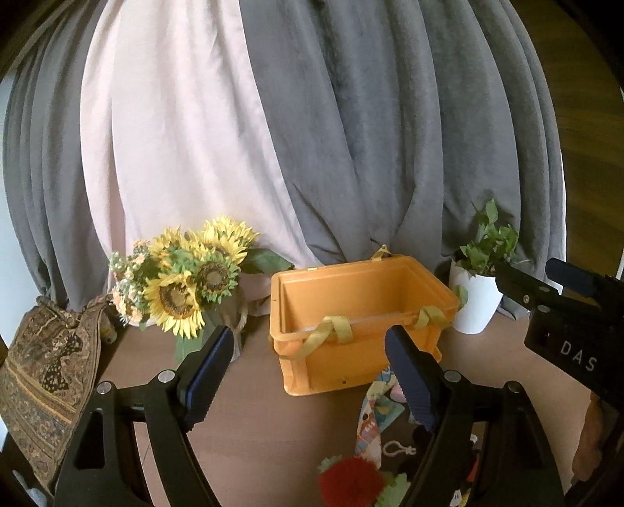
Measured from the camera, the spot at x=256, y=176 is 417 mm away.
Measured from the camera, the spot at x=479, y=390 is 62 mm away.
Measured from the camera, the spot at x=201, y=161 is 405 mm away.
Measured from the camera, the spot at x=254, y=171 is 411 mm away.
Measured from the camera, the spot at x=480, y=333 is 418 mm away.
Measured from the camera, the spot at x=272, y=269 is 454 mm away.
